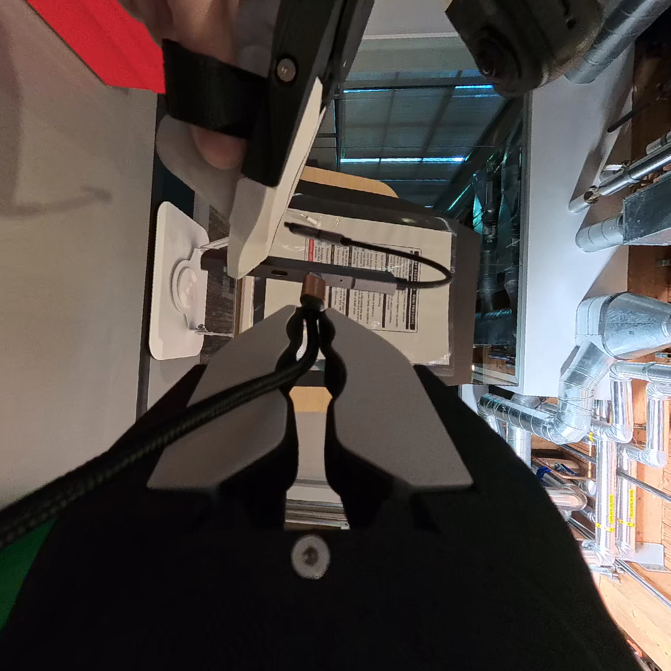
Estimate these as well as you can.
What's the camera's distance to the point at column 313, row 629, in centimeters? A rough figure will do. Roughly 4 cm.
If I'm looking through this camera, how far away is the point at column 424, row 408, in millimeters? The depth is 83 mm.
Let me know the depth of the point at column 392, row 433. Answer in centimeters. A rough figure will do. 8 cm from the camera.
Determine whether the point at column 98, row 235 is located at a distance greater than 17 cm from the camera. Yes.
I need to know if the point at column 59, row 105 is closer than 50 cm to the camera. Yes.
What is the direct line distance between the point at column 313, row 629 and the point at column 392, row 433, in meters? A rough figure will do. It comes to 0.04 m.
